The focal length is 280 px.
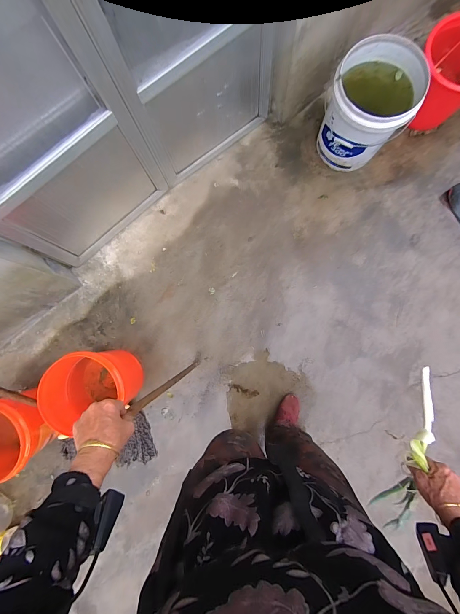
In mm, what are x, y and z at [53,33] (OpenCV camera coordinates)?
(-412, -638, 663)

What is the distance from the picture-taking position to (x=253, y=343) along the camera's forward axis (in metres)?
1.29

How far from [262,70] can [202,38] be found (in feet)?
1.05

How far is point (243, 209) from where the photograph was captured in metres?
1.32

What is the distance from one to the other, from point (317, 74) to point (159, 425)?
1.65 metres

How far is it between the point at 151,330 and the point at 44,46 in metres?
0.97

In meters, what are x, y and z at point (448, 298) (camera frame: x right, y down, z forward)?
(0.940, -0.035, 1.224)

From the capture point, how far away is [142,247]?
1.30 metres

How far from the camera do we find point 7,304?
1.08 m

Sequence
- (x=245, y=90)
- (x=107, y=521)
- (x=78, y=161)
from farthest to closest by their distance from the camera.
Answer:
(x=245, y=90), (x=78, y=161), (x=107, y=521)

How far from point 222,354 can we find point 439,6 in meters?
1.89

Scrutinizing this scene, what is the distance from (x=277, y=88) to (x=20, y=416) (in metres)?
1.59

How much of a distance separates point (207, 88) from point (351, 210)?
0.78 meters

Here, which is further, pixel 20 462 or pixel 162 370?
pixel 162 370

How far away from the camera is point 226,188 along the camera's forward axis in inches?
52.21

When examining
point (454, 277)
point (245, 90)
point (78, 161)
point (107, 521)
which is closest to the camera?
point (107, 521)

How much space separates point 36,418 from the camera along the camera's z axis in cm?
106.3

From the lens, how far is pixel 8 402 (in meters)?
1.01

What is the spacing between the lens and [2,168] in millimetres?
823

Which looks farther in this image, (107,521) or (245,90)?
(245,90)

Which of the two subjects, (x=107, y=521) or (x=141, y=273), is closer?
(x=107, y=521)

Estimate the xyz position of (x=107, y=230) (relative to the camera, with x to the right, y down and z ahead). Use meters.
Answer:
(-0.547, -0.340, 1.270)

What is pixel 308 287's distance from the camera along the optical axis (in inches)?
50.53
